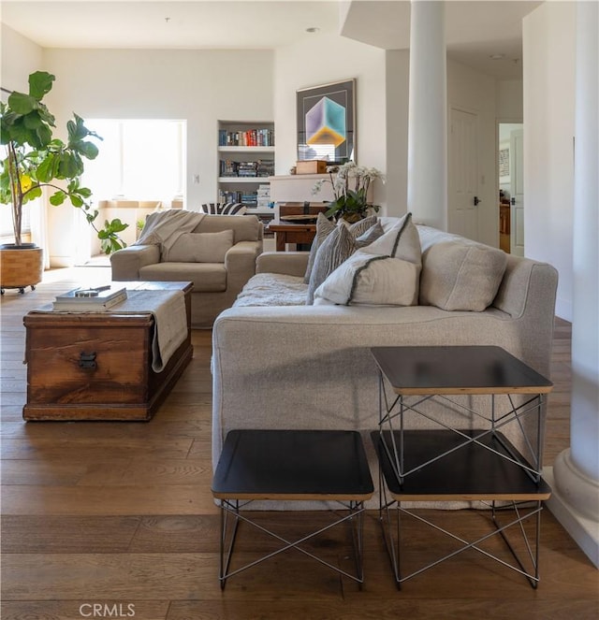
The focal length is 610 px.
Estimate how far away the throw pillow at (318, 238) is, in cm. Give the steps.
Opposite edges: (322, 213), (307, 284)
True size ≈ 40.3 cm
Size in the image = sqrt((322 - 307)^2 + (284 - 213)^2) = 73 px
Depth = focal length * true size / size in the image = 610 * 40.3 / 73 = 336.8 cm
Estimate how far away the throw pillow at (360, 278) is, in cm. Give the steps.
Opposite edges: (315, 292), (418, 294)
True size ≈ 32.9 cm
Size in the image = sqrt((418 - 315)^2 + (294 - 292)^2) = 103 px
Depth = focal length * true size / size in the image = 610 * 32.9 / 103 = 194.8 cm
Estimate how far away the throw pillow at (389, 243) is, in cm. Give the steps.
Opposite edges: (360, 250), (421, 250)
True size ≈ 21.1 cm
Size in the image = 421 - 360 = 61 px
Depth = focal length * true size / size in the image = 610 * 21.1 / 61 = 211.0 cm
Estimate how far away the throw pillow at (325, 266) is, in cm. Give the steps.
Opposite edges: (354, 238), (307, 298)
True size ≈ 32.8 cm
Size in the image = sqrt((354 - 307)^2 + (298 - 238)^2) = 76 px
Depth = focal length * true size / size in the image = 610 * 32.8 / 76 = 263.3 cm
